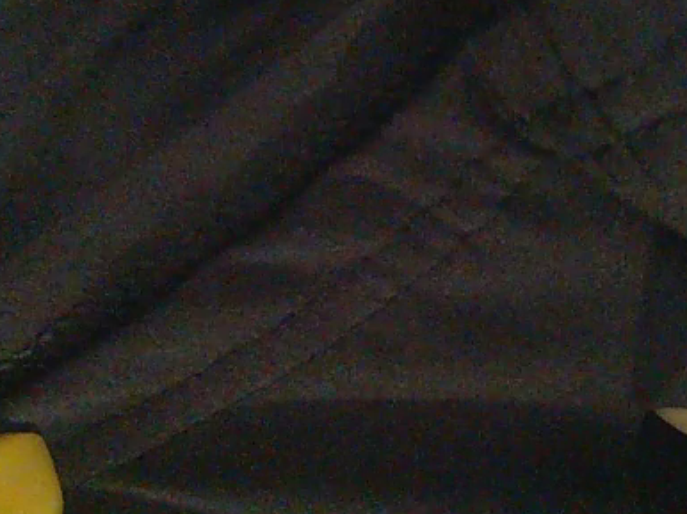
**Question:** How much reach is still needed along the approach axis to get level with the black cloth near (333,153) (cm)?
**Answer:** 2.2

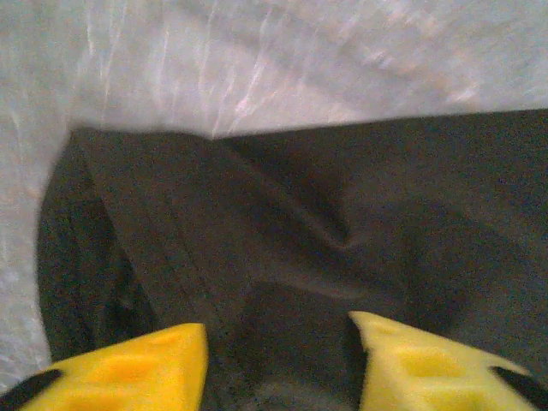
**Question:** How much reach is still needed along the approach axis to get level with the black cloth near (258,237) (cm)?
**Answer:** 4.9

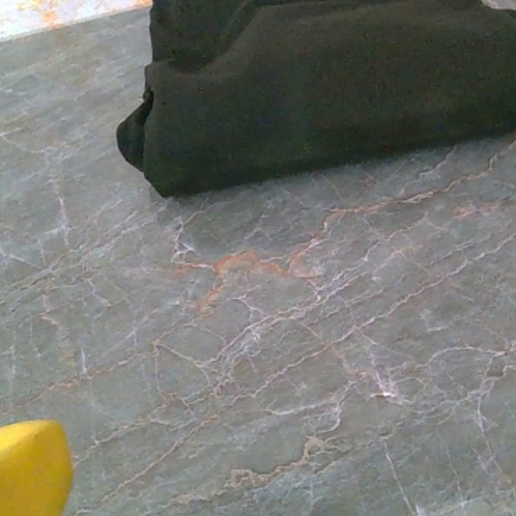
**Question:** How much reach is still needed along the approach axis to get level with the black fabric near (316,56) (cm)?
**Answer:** 16.8

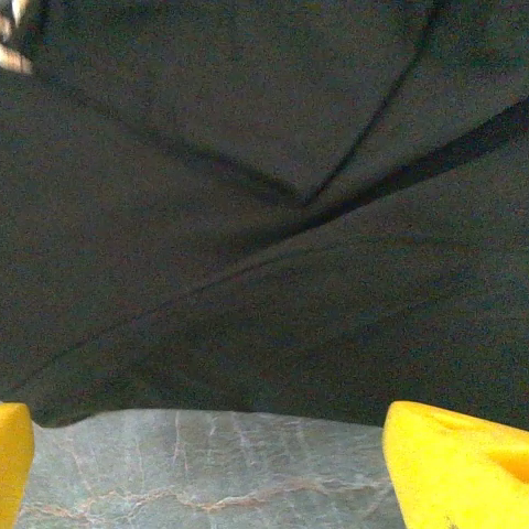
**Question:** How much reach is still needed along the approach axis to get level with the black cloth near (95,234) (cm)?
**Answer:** 8.5

